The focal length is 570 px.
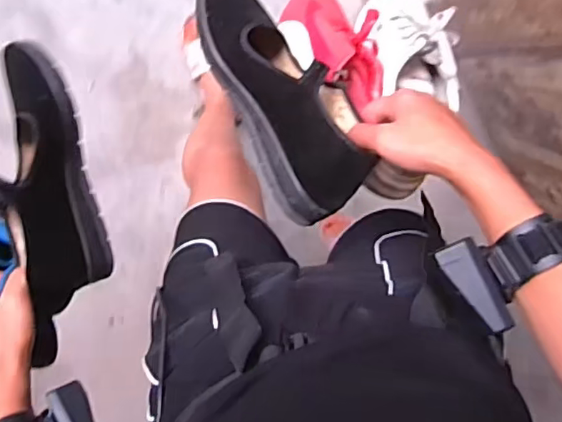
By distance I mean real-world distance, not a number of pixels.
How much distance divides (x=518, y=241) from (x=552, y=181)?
0.579 metres

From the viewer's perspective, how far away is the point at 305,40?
0.578 metres

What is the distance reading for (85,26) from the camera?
3.933ft

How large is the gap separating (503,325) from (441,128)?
0.154m

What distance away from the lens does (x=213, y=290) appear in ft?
1.784

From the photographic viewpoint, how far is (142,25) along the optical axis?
120.0cm

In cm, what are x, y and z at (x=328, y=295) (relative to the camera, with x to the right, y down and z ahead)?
(3.7, 6.7, 46.2)

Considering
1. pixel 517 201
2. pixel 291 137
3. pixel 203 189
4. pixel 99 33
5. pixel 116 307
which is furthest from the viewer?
pixel 116 307

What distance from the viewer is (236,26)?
49.2 cm

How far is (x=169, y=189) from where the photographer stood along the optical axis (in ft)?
4.266

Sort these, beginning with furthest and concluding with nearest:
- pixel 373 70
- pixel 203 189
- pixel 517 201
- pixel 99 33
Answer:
1. pixel 99 33
2. pixel 203 189
3. pixel 373 70
4. pixel 517 201

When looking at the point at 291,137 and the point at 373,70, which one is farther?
the point at 373,70

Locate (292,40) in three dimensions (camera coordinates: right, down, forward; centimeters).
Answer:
(1.1, -17.1, 57.8)

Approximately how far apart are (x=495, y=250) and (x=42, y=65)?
1.388 feet

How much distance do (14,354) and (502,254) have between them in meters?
0.402

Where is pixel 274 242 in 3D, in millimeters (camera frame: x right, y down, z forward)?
(-9, 41, 738)

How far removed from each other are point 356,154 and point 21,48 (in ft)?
1.074

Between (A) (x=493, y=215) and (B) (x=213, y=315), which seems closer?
(A) (x=493, y=215)

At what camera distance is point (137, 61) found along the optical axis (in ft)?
3.956

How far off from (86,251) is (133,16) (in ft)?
2.653

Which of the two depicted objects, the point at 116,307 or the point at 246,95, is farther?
the point at 116,307

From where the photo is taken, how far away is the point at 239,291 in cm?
50.4

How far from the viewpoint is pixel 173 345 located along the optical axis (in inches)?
20.02
